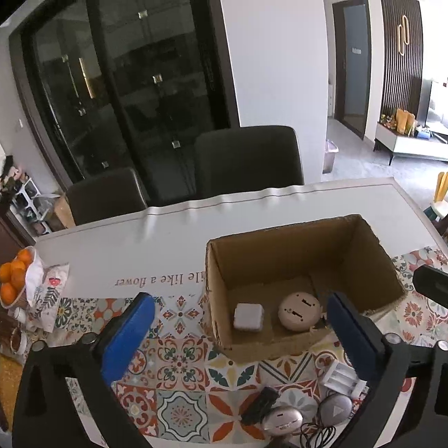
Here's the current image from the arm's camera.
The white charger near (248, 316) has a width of 4.8 cm.
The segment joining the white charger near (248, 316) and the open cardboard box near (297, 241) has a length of 14.2 cm.
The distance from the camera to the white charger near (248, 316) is 32.2 cm.
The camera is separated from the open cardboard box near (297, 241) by 30.8 cm.
